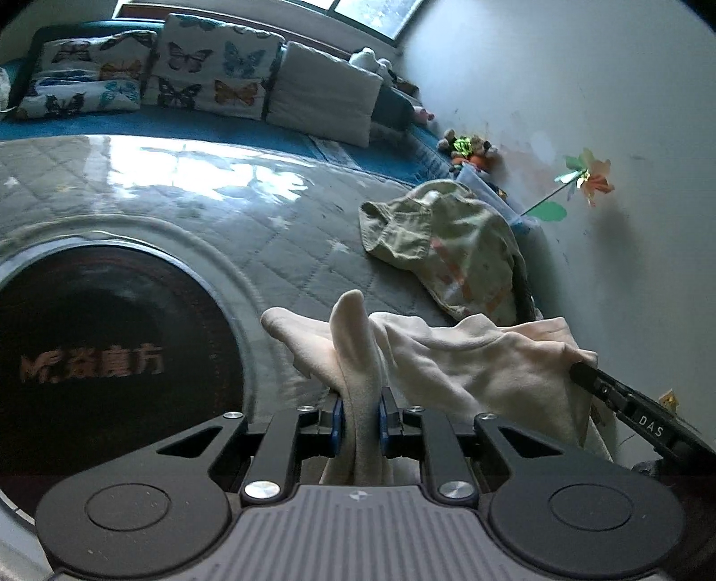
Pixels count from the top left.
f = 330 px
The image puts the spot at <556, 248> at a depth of 142.2 centimetres.
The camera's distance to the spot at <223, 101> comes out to 122.6 centimetres.
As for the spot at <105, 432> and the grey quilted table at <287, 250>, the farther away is the grey quilted table at <287, 250>.
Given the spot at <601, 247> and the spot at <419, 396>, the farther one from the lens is the spot at <601, 247>.
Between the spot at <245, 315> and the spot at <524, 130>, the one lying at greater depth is the spot at <524, 130>.
